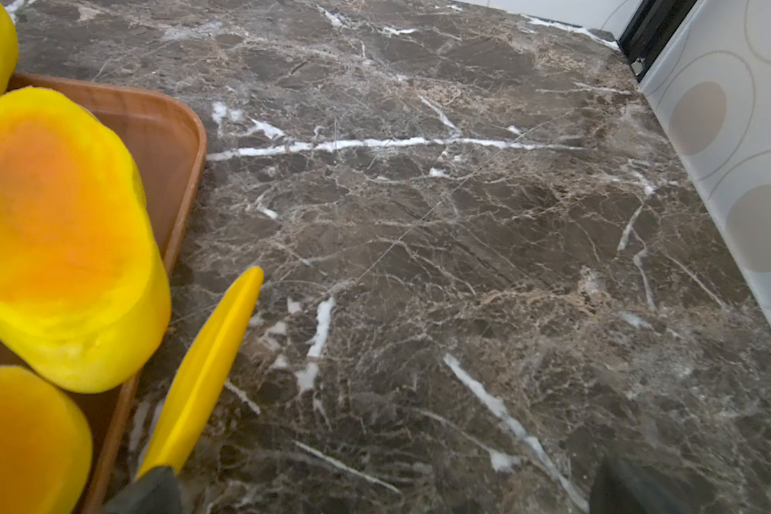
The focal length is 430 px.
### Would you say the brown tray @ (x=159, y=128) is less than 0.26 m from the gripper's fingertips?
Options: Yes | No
Yes

